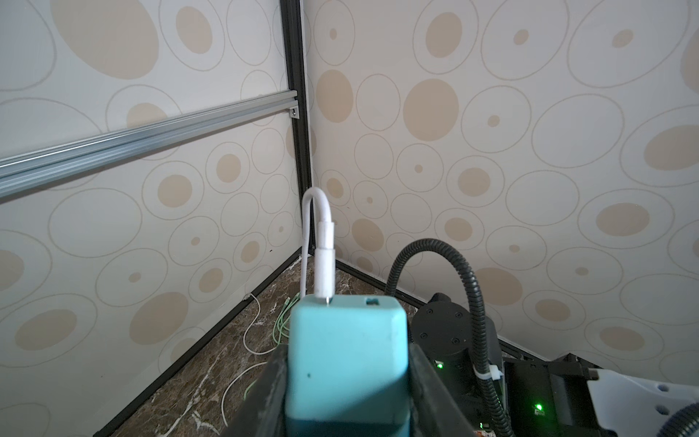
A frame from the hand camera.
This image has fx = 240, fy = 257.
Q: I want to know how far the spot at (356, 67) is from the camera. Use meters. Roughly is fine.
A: 0.51
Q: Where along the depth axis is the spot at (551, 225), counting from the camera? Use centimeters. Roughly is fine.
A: 45
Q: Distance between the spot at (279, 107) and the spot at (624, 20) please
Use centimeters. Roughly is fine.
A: 56
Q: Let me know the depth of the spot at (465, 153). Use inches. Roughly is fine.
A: 19
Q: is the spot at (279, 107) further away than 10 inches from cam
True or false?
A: True
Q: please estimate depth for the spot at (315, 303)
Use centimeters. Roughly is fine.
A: 8
